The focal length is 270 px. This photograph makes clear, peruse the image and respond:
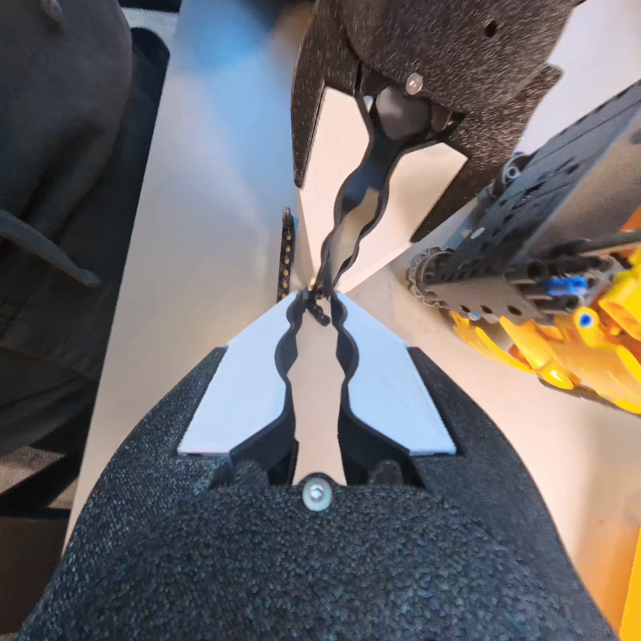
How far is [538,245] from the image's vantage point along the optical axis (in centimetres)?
9.4

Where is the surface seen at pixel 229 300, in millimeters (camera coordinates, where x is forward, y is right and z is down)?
(180, -61, -13)

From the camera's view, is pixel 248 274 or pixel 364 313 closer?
pixel 364 313

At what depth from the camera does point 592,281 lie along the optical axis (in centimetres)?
9.8

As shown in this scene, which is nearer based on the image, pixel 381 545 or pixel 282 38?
pixel 381 545

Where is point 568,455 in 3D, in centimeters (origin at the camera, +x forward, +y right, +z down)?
(19.2, 17.7, 9.7)

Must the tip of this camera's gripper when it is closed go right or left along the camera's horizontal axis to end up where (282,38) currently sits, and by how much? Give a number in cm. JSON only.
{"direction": "left", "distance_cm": 2.6}

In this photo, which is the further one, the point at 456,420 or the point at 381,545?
the point at 456,420

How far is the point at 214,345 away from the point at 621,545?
0.320 m

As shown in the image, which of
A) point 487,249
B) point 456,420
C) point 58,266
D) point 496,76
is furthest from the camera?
point 58,266

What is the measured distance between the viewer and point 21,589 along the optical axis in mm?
216

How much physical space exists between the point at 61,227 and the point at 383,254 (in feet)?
0.584

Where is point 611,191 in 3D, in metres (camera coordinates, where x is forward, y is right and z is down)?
(0.094, 0.102, -0.045)

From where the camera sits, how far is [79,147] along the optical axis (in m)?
0.146

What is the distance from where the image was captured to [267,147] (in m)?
0.184

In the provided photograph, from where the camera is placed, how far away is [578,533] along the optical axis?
7.50 inches

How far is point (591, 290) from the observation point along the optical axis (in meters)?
0.097

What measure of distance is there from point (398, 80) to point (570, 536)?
0.974 ft

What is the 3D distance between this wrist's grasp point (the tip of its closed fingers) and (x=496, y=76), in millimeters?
110

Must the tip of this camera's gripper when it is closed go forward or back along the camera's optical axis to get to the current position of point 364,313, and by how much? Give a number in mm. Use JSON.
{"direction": "back", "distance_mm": 39}

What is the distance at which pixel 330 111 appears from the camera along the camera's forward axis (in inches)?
4.44

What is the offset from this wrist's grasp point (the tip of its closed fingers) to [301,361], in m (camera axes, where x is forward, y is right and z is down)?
(0.029, -0.013, 0.042)

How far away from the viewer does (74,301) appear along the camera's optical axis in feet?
0.532

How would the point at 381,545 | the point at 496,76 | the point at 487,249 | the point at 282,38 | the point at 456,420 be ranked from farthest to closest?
the point at 282,38
the point at 487,249
the point at 496,76
the point at 456,420
the point at 381,545

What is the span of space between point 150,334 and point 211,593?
0.551ft

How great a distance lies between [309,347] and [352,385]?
4.09 inches
